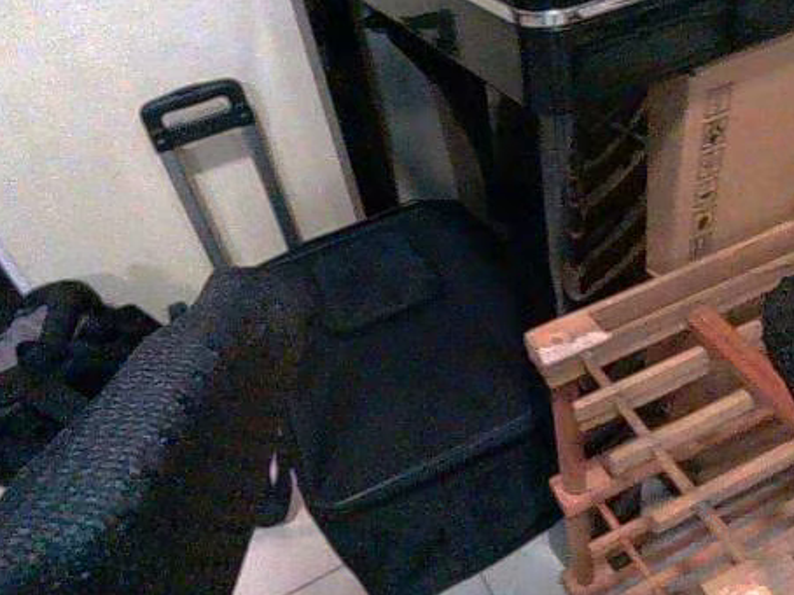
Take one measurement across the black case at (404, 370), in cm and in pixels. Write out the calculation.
Physical size ≈ 45.2 cm
Edge pixels: (364, 222), (460, 579)
Size in the image = √((460 − 364)² + (579 − 222)²) = 370 px
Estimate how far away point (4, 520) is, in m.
0.055
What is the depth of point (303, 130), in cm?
104.4
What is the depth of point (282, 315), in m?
0.091
